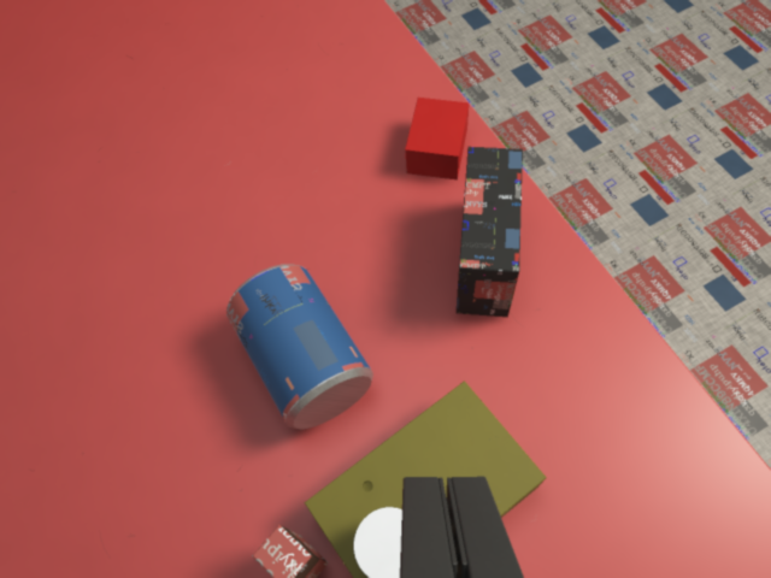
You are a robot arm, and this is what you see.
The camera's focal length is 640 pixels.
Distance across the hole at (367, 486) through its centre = 7 millimeters
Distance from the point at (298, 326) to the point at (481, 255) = 143 millimeters
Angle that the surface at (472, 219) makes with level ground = 0°
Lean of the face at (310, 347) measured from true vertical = 82°
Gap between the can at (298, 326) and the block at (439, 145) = 147 millimeters
